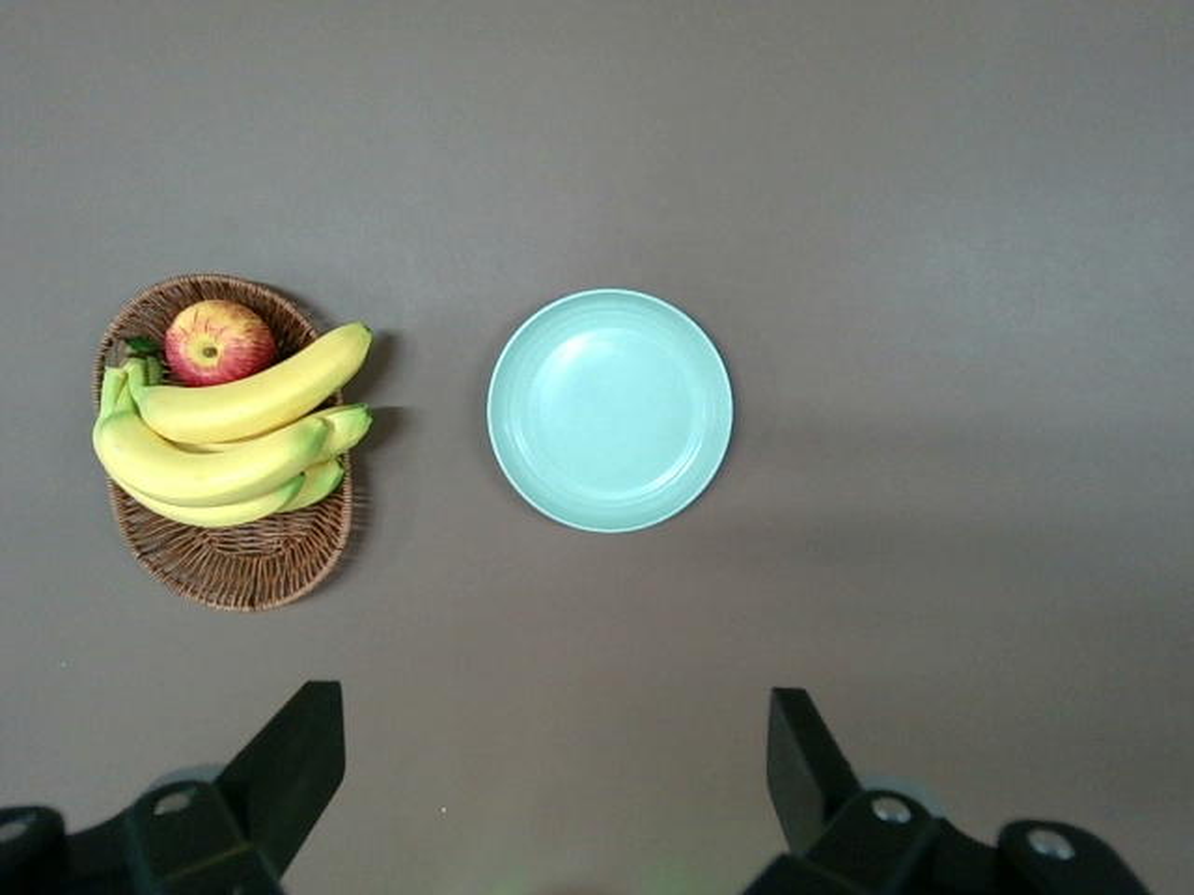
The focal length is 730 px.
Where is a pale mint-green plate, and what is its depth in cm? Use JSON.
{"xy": [609, 409], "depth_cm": 61.0}
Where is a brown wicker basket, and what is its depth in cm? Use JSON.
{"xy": [241, 558], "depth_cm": 63.0}
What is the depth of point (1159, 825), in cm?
65.8
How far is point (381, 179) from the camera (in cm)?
58.8
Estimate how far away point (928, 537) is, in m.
0.624
